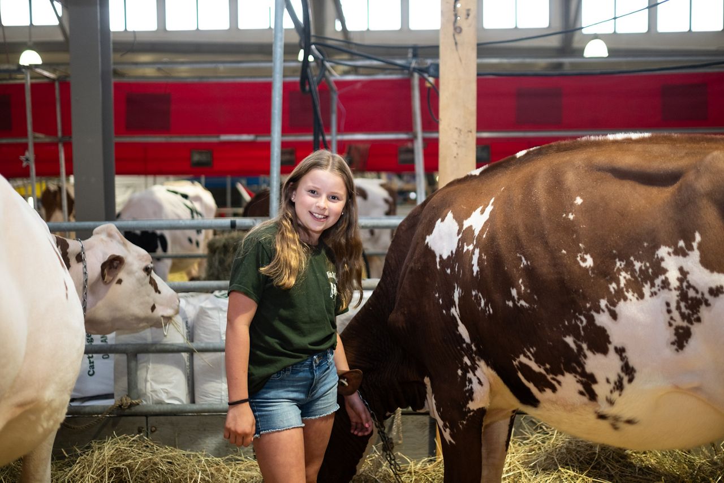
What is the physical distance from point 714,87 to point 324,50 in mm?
6572

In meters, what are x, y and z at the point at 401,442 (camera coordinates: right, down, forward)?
(0.23, 1.15, 3.89)

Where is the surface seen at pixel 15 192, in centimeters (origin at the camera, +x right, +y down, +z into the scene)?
(-107, -15, 212)

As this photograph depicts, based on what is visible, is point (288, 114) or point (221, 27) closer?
point (288, 114)

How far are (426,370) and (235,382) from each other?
946mm

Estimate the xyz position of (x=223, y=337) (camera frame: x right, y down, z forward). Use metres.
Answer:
(-0.81, 0.57, 4.00)

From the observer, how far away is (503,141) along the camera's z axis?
26.7 feet

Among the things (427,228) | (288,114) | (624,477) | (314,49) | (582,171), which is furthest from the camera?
(288,114)

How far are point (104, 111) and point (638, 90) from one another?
5.91 metres

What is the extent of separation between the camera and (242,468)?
3.67m

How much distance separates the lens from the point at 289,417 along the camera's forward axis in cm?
234

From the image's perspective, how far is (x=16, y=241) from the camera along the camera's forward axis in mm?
1907

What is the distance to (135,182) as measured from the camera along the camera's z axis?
59.4ft

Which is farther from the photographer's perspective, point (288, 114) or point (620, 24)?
point (620, 24)

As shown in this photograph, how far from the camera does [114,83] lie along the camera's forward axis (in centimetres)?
797

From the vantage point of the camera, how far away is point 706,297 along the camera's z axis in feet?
6.30

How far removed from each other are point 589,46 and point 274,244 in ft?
29.1

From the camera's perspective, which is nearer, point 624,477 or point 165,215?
point 624,477

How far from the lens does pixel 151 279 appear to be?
11.8ft

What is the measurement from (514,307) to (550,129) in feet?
19.3

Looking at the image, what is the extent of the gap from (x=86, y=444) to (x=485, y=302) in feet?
8.51

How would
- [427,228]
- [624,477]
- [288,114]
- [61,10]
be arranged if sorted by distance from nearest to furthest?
[427,228] → [624,477] → [288,114] → [61,10]

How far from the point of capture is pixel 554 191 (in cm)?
228
